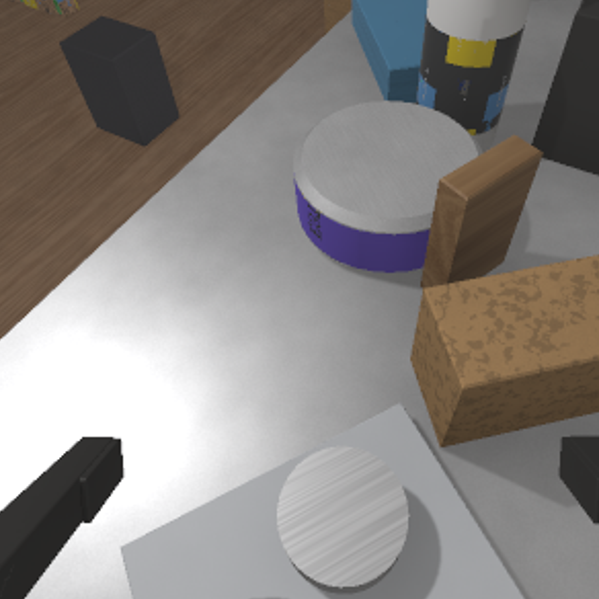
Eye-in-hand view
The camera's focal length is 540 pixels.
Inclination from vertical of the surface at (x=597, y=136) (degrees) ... 0°
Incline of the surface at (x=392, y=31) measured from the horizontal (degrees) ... 0°
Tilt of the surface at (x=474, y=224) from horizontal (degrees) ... 90°
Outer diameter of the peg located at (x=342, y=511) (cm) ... 4 centimetres
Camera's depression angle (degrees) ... 55°
